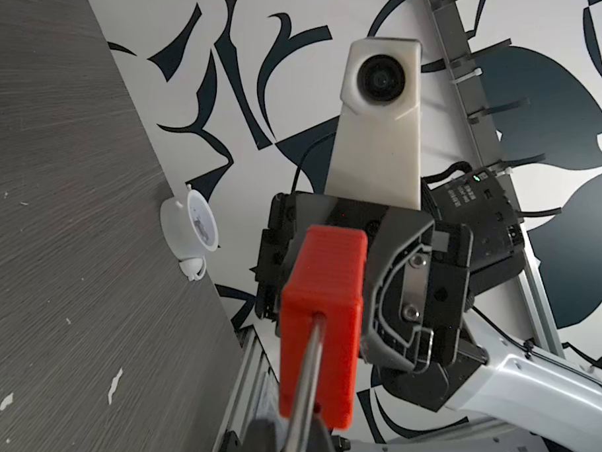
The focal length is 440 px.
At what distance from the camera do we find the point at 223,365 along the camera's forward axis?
2.045 feet

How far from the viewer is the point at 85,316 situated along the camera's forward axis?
38.7 cm

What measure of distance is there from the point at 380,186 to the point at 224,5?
51.6 cm

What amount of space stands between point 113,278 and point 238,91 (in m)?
0.339

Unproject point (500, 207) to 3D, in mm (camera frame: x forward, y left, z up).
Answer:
(274, -120, 11)

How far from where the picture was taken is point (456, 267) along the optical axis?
8.34 inches

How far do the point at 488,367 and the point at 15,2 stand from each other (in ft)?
1.733

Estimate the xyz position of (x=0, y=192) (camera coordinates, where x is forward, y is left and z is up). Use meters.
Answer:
(0.335, 0.236, 0.025)

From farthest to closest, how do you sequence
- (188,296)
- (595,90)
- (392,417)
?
(392,417) > (595,90) > (188,296)

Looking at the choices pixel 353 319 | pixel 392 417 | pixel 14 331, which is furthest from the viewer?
pixel 392 417

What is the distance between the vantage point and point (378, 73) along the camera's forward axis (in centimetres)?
20.0

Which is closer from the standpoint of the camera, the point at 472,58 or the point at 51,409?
the point at 51,409

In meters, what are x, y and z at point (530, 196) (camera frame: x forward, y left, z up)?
(0.675, -0.339, 0.044)

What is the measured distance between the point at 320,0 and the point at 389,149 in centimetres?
48.3

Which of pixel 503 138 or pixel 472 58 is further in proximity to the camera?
pixel 503 138

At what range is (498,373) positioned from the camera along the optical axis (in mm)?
333

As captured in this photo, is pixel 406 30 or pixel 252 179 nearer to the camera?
pixel 406 30

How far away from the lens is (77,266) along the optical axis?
39.7 cm

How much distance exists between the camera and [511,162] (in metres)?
0.628

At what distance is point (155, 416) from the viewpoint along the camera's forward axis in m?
0.440

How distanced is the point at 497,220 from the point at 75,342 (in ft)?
1.095

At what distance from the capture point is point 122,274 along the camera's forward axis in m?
0.461

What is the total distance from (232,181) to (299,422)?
2.072 ft
